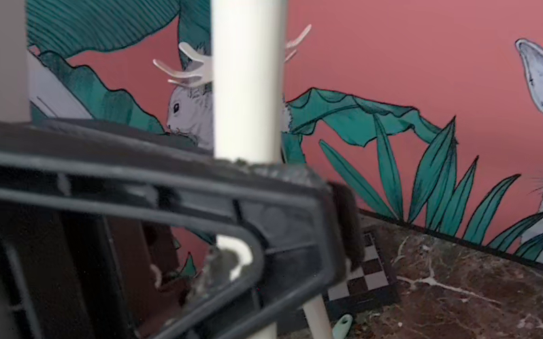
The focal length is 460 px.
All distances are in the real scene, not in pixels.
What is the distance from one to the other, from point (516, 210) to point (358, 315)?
26.9 cm

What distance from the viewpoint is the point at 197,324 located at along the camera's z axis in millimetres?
82

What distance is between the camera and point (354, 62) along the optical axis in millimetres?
702

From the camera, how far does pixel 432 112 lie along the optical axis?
0.644 meters

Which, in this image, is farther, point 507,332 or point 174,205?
point 507,332

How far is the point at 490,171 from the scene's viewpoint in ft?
2.027

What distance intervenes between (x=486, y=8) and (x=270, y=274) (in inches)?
22.00

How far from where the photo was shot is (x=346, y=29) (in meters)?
0.683

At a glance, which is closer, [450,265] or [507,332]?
[507,332]

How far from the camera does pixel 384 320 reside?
59.2 cm

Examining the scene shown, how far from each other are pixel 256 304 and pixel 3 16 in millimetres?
96

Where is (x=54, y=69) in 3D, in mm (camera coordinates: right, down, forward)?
(-264, -113, 631)

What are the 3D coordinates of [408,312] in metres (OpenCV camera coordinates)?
(0.190, 0.184, 0.592)

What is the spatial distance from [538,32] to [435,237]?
12.55 inches

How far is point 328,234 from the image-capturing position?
2.85 inches

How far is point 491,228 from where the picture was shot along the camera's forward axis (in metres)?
0.657

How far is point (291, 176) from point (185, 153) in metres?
0.021

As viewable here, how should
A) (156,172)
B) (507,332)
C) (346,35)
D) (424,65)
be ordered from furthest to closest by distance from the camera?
(346,35) → (424,65) → (507,332) → (156,172)

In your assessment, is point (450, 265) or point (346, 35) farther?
point (346, 35)

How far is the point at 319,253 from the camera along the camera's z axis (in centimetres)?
7.4

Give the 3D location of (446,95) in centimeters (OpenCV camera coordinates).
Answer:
(24.7, -9.5, 61.8)

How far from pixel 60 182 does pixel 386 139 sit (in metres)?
0.680

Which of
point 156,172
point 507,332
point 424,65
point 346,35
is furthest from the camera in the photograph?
point 346,35
